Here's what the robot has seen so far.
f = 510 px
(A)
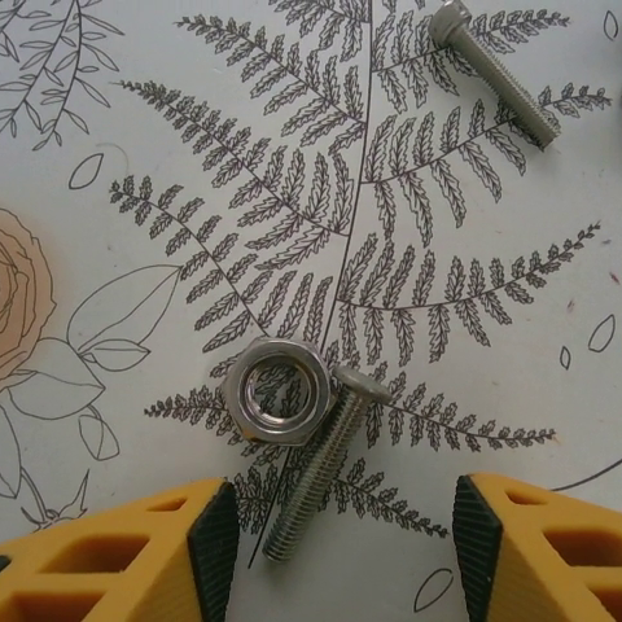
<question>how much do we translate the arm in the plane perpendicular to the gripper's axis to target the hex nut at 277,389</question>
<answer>13 millimeters left; 16 millimeters up</answer>
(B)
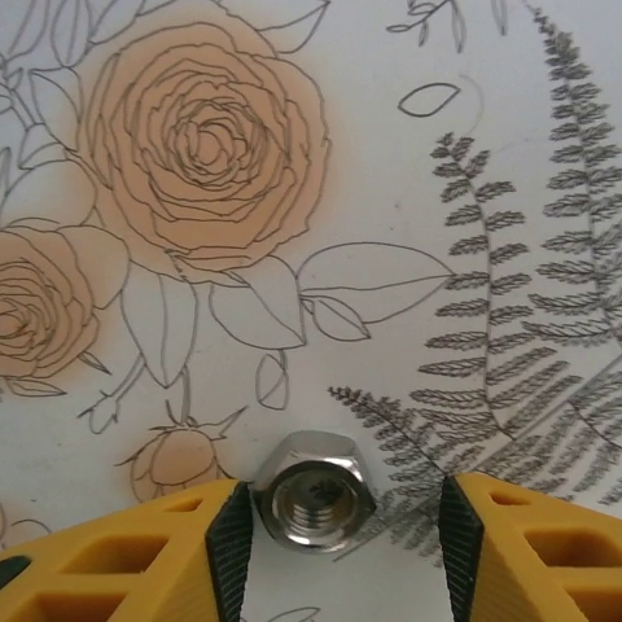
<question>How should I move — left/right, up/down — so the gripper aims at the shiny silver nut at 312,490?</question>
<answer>6 millimeters left; 3 millimeters up</answer>
